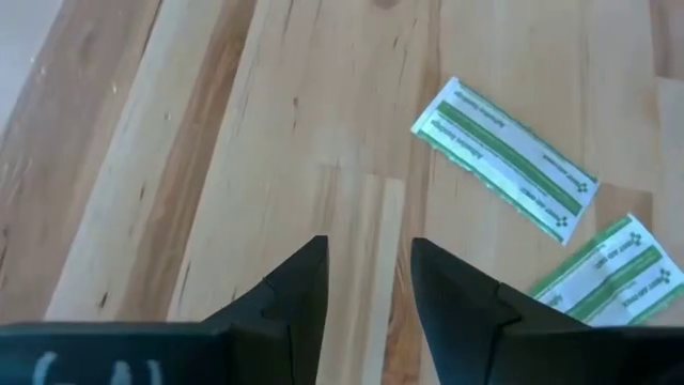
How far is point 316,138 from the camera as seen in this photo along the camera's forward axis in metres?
0.160

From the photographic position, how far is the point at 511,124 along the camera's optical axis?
0.172 metres

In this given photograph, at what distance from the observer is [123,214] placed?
14.2 cm

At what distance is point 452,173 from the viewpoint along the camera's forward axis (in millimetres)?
163

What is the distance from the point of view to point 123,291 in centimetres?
13.5

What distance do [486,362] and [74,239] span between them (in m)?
0.155

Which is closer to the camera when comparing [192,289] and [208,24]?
[192,289]

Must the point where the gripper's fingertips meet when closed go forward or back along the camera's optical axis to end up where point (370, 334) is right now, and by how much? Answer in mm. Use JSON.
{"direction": "forward", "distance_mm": 32}

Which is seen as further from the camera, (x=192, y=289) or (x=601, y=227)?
(x=601, y=227)

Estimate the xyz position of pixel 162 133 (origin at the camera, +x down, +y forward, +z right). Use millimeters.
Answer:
(-28, 153, -80)

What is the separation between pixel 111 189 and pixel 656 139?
0.265 metres

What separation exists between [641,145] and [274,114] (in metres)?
0.188

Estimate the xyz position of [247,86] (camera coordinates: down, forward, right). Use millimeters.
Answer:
(-52, 163, -46)

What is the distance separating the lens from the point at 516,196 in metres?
0.162

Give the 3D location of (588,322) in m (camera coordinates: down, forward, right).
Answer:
(0.056, 0.151, 0.108)

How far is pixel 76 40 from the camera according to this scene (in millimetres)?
159

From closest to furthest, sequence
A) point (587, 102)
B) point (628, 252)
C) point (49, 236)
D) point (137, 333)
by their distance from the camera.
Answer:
1. point (137, 333)
2. point (49, 236)
3. point (628, 252)
4. point (587, 102)

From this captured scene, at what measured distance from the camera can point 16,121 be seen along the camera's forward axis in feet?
0.483

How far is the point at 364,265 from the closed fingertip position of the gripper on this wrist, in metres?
0.040

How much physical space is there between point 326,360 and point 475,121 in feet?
0.423

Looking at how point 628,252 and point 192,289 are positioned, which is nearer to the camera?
point 192,289

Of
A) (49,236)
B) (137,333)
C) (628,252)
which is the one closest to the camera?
(137,333)

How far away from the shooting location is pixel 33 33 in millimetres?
158

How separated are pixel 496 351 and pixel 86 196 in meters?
0.160

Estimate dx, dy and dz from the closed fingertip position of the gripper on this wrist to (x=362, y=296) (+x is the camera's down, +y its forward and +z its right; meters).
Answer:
(0.023, 0.035, -0.002)

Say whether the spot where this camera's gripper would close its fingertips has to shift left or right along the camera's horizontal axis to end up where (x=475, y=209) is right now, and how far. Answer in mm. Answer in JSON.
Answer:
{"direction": "right", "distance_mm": 50}
